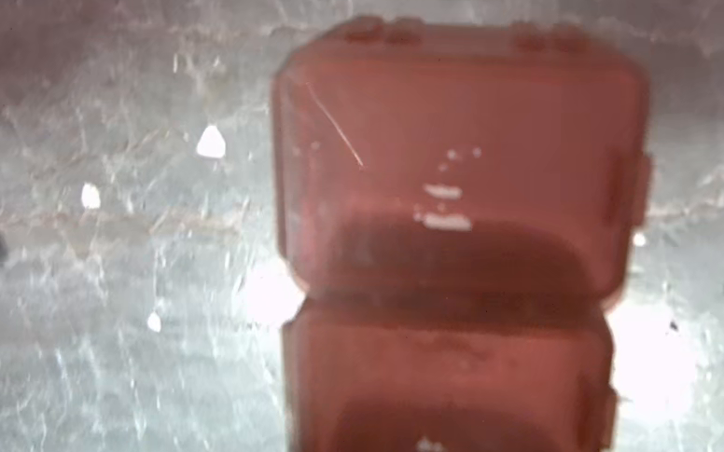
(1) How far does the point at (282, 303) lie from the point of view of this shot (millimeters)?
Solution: around 205 mm
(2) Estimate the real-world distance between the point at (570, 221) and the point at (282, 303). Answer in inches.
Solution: around 6 in
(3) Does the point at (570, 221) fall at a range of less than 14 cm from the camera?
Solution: yes
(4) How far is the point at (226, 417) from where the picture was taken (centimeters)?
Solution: around 23 cm
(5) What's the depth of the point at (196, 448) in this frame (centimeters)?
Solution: around 23 cm
